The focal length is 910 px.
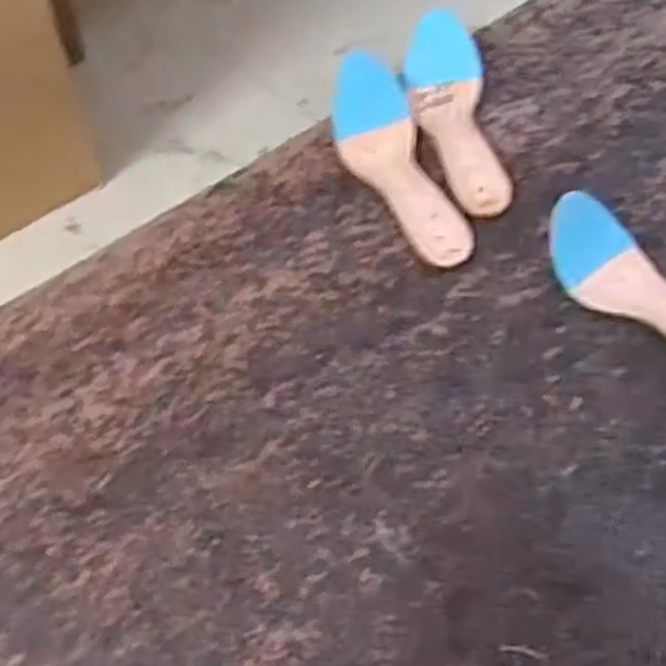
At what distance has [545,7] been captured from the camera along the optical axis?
38.43 inches

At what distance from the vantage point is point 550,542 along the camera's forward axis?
636 millimetres

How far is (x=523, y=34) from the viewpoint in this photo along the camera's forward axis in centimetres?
95.0

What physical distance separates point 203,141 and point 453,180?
0.790 feet

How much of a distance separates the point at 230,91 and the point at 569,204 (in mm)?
363

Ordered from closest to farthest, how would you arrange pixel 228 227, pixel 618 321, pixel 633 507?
pixel 633 507 < pixel 618 321 < pixel 228 227

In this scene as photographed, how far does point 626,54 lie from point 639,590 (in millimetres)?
570

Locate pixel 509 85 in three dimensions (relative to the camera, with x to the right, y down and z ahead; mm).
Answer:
(176, -247, 895)

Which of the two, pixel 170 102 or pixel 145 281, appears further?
pixel 170 102

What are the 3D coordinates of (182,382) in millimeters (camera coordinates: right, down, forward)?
(-118, 38, 715)

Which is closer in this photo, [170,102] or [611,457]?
[611,457]

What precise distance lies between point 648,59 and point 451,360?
1.439 feet

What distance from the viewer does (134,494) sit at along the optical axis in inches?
26.02

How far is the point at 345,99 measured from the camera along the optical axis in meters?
0.85

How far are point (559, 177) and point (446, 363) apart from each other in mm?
232

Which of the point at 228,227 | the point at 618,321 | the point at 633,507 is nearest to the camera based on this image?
the point at 633,507

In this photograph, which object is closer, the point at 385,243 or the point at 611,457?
the point at 611,457

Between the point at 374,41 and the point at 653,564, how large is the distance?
0.62 metres

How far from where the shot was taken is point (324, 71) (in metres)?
0.90

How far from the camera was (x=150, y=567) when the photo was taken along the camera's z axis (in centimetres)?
63.1

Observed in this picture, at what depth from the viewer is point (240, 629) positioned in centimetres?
60.9

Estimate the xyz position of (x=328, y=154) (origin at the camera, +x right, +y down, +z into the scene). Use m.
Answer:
(-0.004, -0.169, 0.849)

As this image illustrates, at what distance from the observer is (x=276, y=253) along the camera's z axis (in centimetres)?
78.9
